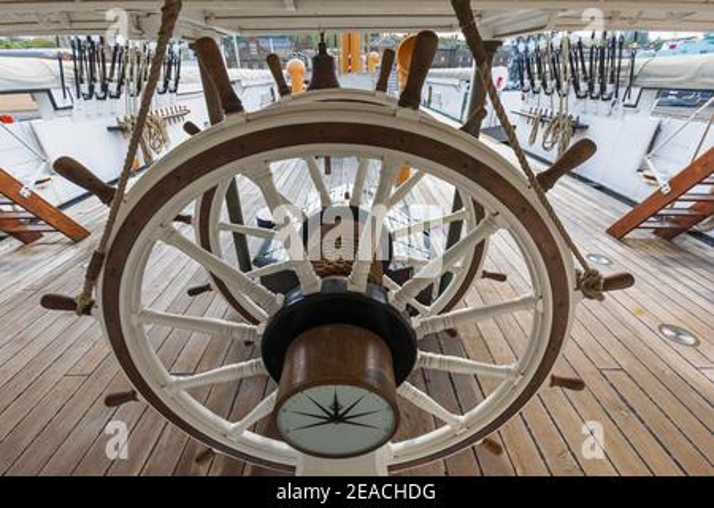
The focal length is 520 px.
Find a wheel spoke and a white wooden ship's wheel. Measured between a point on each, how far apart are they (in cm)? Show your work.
Wheel spoke: at (373, 226), depth ≈ 154.2 cm
White wooden ship's wheel: at (338, 280), depth ≈ 163.4 cm
Difference across the image ≈ 19.5 cm
Depth difference = 163.4 - 154.2 = 9.2 cm
Total distance = √(difference across the image² + depth difference²) = √(19.5² + 9.2²) = 21.6 cm
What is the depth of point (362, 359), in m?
1.49
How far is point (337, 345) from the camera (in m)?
1.51
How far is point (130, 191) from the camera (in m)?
1.37
